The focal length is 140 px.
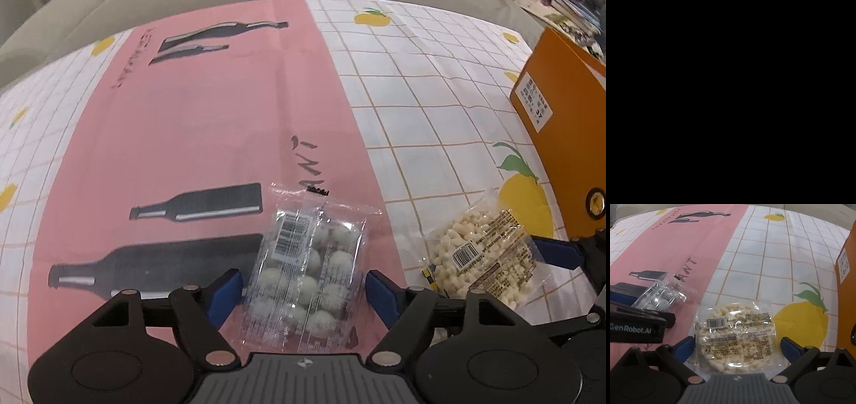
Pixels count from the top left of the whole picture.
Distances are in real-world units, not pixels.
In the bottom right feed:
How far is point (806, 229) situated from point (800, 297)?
0.24m

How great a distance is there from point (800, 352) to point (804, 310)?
10.1cm

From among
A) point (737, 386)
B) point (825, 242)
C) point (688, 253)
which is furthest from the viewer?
point (825, 242)

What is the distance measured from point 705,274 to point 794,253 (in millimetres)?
169

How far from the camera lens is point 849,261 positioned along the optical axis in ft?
0.53

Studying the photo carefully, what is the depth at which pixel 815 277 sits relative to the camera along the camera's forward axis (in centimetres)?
21.0

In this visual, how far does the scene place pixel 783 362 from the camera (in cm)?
12.6

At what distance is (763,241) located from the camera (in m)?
0.27

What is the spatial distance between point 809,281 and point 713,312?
6.31 inches

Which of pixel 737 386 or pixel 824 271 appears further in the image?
pixel 824 271

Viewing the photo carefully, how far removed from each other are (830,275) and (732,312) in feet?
0.66

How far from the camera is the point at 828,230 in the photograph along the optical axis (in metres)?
0.32

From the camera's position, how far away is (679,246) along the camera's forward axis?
0.27 meters

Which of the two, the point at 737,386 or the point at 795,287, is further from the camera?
the point at 795,287

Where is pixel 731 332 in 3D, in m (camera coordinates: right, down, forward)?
(-0.001, 0.026, 0.130)

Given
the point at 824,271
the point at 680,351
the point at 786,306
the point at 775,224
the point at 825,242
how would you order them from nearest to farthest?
the point at 680,351
the point at 786,306
the point at 824,271
the point at 825,242
the point at 775,224

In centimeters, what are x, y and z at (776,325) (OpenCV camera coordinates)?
(5.3, 2.6, 16.6)

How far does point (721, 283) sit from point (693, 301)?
0.154ft

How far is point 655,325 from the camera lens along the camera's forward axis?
107 mm

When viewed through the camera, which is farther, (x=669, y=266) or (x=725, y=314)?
(x=669, y=266)

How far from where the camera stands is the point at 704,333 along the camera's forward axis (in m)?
0.13

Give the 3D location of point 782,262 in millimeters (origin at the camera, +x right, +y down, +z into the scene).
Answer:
(85, -71, 229)

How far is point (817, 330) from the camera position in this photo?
159mm
